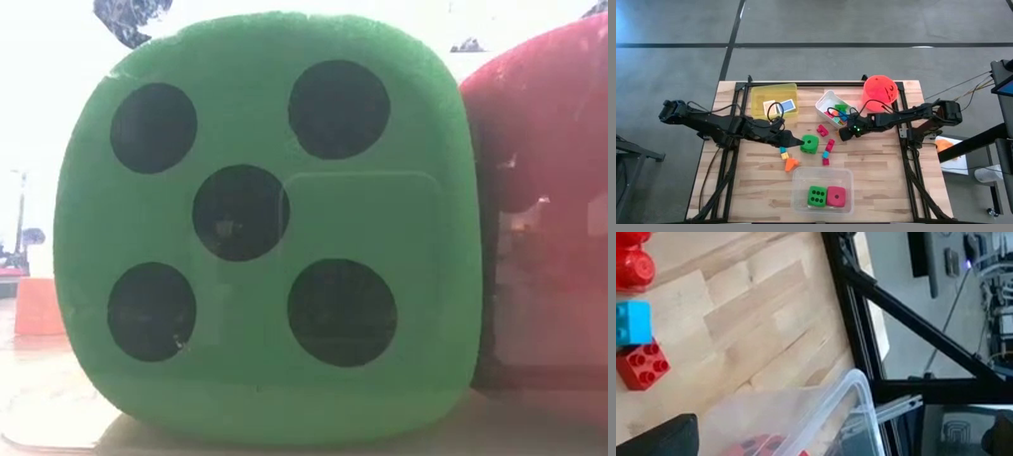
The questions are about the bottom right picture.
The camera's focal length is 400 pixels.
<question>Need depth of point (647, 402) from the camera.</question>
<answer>33.1 cm</answer>
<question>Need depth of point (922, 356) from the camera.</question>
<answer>350.2 cm</answer>
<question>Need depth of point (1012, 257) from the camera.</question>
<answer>488.1 cm</answer>
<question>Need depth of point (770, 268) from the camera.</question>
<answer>50.1 cm</answer>
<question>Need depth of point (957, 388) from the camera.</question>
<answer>64.6 cm</answer>
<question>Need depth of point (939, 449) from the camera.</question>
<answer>226.4 cm</answer>
